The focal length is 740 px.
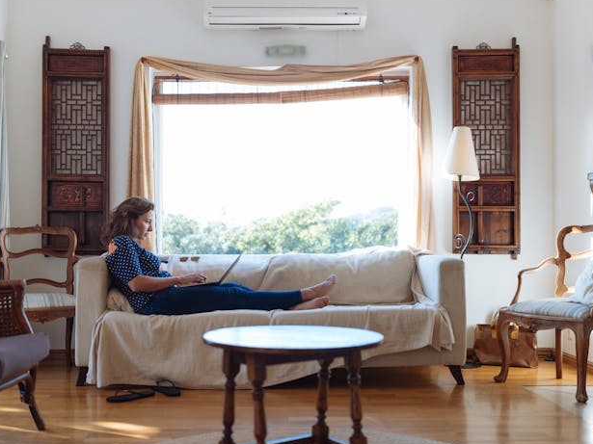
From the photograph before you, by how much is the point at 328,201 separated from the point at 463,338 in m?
1.69

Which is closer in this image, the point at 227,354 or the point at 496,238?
the point at 227,354

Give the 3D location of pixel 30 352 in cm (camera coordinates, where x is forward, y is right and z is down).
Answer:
(276, -100, 49)

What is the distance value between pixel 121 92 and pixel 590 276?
327cm

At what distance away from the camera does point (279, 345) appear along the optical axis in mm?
2335

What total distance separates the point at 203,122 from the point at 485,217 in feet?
6.97

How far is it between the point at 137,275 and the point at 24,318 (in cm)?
116

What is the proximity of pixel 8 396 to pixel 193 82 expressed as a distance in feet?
8.45

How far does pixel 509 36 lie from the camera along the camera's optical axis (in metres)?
5.28

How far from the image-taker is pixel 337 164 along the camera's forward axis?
5.42 meters

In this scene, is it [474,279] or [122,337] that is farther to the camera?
[474,279]

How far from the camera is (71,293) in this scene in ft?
16.1

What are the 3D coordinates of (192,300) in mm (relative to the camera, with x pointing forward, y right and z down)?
(4049, -572, 434)

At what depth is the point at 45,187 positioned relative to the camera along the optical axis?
16.6 ft

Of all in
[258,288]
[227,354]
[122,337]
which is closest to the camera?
[227,354]

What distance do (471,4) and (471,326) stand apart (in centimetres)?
228

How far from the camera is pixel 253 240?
5.36 m

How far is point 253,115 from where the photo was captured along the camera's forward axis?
5411mm

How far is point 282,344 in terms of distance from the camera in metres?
2.36

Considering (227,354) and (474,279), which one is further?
(474,279)

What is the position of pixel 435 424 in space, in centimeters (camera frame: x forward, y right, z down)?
(322, 60, 87)

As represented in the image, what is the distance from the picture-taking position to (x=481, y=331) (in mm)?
4924

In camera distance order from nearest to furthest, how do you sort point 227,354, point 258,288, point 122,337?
point 227,354
point 122,337
point 258,288
